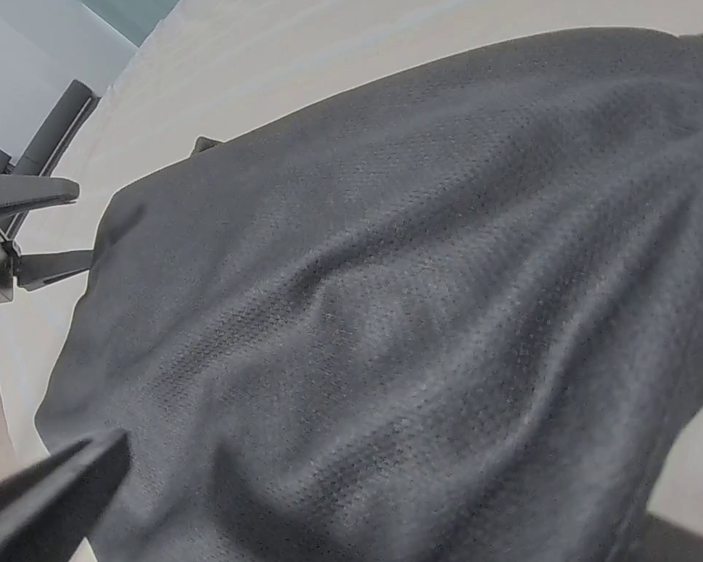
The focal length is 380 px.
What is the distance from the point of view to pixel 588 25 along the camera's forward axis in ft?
0.391

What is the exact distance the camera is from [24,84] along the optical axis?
149.1cm

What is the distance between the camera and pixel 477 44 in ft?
0.491

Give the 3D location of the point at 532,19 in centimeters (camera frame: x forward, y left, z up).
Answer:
(13.6, -8.4, 10.8)

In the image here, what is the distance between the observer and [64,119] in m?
1.702

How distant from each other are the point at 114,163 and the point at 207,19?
0.305 m

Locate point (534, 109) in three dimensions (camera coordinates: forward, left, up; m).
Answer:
(0.099, -0.054, 0.047)

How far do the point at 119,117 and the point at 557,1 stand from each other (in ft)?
2.198

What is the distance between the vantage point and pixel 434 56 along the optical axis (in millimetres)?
161

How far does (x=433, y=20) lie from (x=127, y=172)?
1.142 ft

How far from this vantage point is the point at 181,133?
0.306 meters

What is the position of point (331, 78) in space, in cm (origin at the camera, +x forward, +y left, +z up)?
(20.2, 0.8, 11.7)

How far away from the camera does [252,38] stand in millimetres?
313

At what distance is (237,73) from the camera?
0.293 metres

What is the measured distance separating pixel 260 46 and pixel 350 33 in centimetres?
12.4

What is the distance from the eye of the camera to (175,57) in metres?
0.491
